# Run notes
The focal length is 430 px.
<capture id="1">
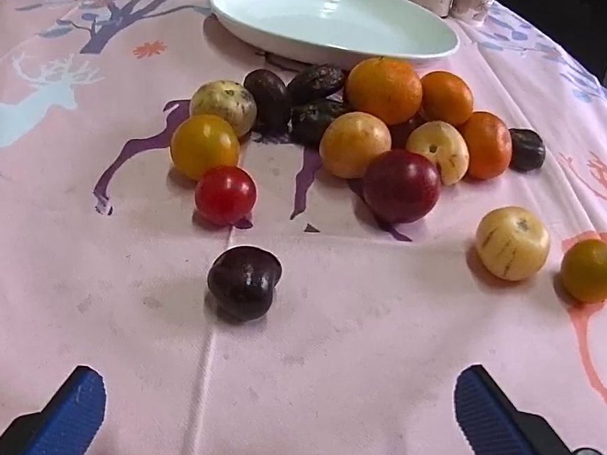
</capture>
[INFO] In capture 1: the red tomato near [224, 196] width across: 3.1 cm
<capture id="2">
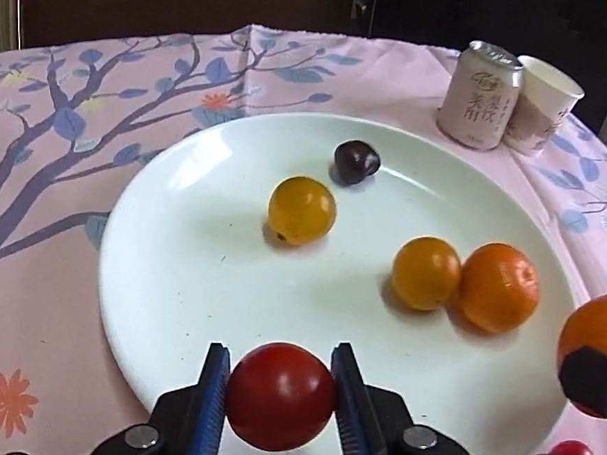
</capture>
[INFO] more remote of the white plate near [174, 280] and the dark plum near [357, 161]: The dark plum
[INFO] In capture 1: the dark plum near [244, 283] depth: 17.2 cm
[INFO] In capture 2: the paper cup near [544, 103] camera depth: 32.2 cm
